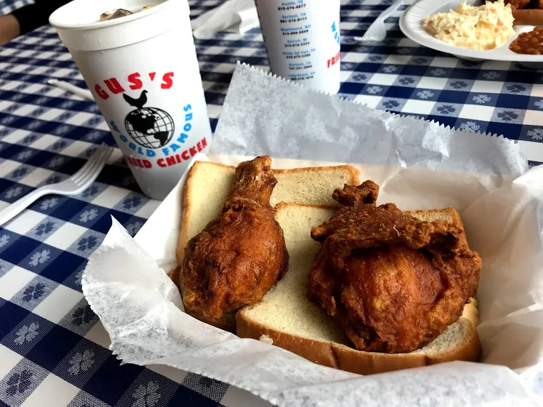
Query: Checking: how far is the fried chicken piece located at <235, 250> from my camera right now? Report lengths in inches. Number only.
Result: 13.2
Query: Let me know the depth of pixel <344, 284>. Report lengths in inches. Number only.
Result: 12.4
Query: Depth check: which is nearer the camera, pixel <386, 264> or pixel <96, 59>?
Result: pixel <386, 264>
Query: Estimate the camera's range to pixel <518, 163>. Report lengths in inches. Number only.
Result: 13.7
